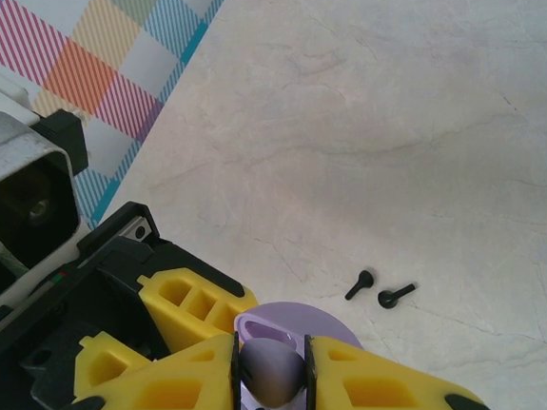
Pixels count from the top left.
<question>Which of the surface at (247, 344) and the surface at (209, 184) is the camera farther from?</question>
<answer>the surface at (209, 184)</answer>
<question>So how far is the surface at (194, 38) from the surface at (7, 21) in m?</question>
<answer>about 0.306 m</answer>
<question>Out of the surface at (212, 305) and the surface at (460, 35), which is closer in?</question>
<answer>the surface at (212, 305)</answer>
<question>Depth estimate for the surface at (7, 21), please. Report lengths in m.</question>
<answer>about 0.524 m</answer>
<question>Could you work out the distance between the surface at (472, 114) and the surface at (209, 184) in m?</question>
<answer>about 0.324 m</answer>
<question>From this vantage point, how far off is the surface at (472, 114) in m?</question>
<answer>about 0.339 m</answer>
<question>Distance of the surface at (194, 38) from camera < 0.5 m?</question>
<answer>no</answer>
